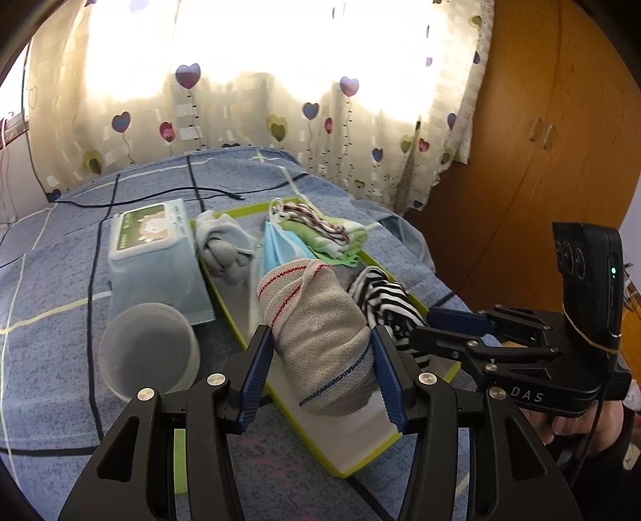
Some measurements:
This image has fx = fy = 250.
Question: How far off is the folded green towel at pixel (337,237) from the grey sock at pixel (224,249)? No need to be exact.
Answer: 4 in

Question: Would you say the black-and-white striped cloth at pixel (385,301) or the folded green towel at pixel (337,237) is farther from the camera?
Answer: the folded green towel

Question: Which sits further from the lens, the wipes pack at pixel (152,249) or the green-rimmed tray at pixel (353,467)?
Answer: the wipes pack

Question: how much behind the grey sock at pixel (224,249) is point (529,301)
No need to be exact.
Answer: 18 in

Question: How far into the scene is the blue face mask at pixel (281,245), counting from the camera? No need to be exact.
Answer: 8 in

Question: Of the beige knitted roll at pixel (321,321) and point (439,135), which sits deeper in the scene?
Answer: point (439,135)

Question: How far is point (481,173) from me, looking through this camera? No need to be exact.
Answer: 28 in

